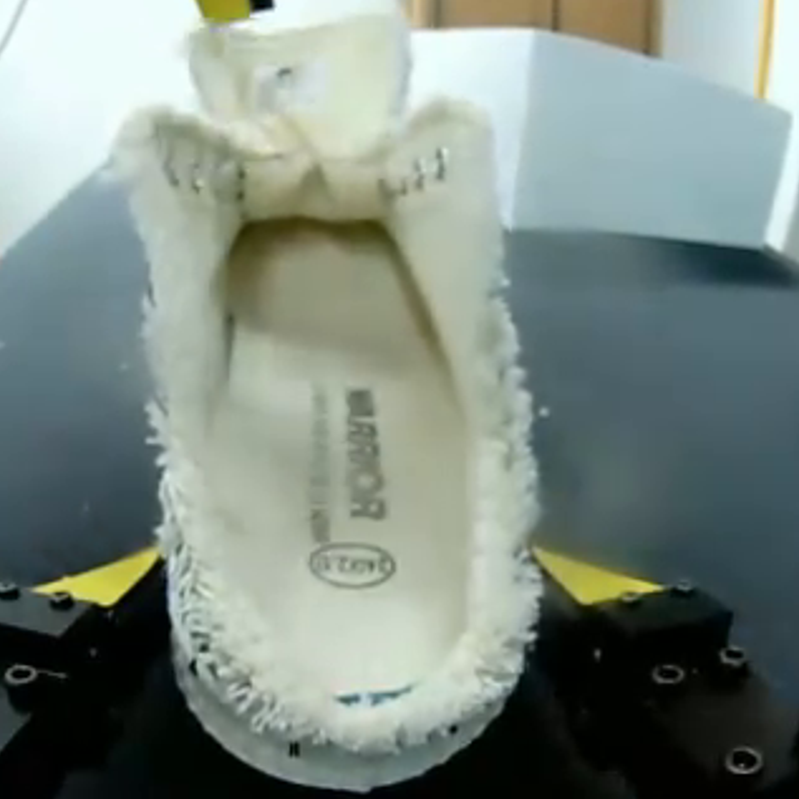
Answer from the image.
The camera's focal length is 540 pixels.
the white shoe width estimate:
0.079 metres
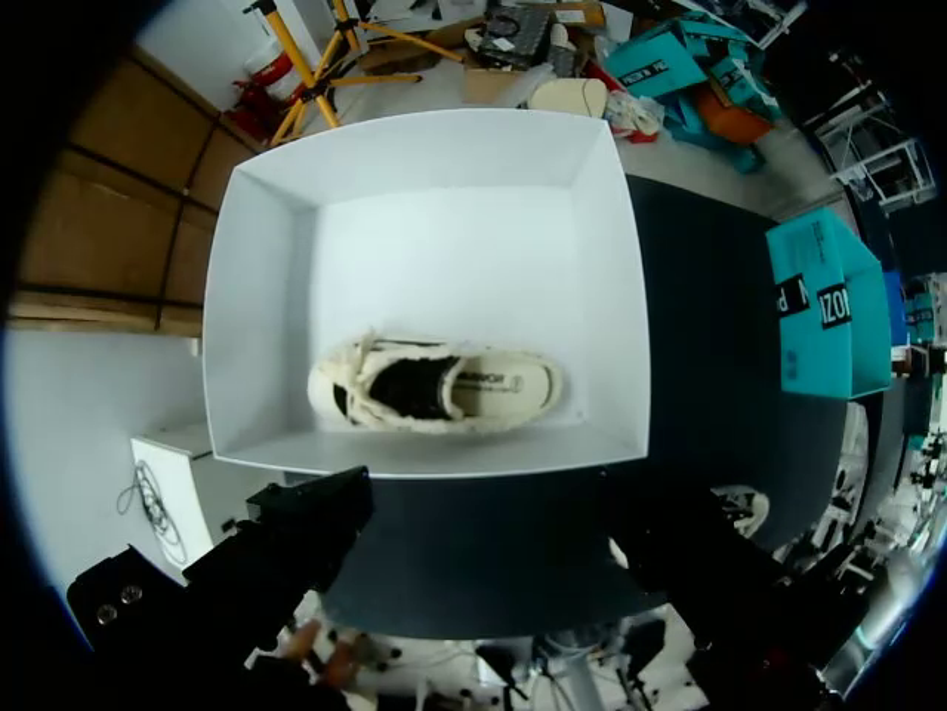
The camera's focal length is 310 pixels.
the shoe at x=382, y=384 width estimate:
0.073 metres
